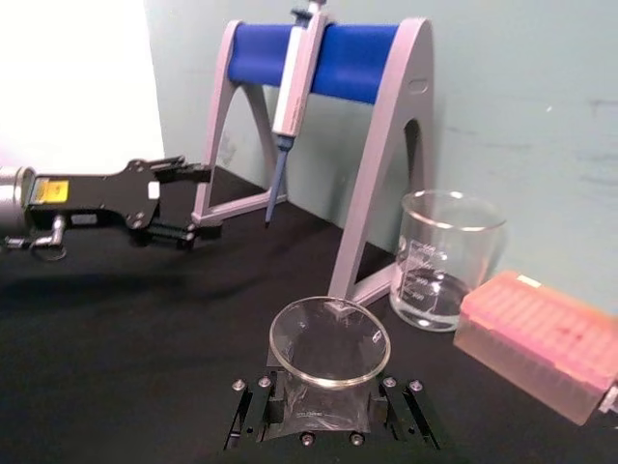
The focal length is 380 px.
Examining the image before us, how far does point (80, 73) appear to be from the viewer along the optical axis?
0.879 metres

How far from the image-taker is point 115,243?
50.7cm

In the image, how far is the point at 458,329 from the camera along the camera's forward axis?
13.94 inches

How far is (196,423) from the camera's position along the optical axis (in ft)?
0.904

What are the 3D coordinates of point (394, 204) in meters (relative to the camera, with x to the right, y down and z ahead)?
(0.115, -0.036, 0.497)

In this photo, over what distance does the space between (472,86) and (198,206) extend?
391mm

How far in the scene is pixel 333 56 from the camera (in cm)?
37.4

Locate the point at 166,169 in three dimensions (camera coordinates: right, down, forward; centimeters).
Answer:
(-13.5, -6.0, 36.6)

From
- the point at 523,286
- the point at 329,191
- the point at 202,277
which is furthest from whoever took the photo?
the point at 329,191

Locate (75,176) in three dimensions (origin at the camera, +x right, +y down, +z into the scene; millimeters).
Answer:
(-199, -48, 325)

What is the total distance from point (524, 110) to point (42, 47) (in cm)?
94.9

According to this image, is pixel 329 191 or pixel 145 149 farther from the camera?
pixel 145 149

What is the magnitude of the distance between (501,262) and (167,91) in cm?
86.1

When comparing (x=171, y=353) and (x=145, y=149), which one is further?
(x=145, y=149)

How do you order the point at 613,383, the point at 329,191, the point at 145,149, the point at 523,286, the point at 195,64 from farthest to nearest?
1. the point at 145,149
2. the point at 195,64
3. the point at 329,191
4. the point at 523,286
5. the point at 613,383

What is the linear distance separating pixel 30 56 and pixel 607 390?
1092 millimetres

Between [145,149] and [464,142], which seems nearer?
[464,142]

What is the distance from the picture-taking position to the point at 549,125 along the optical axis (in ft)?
1.103

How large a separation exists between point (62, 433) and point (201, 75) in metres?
0.707

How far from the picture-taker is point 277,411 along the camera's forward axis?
0.452ft

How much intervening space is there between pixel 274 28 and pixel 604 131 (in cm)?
34.6

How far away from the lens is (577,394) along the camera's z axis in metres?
0.284

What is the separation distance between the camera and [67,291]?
0.409 meters
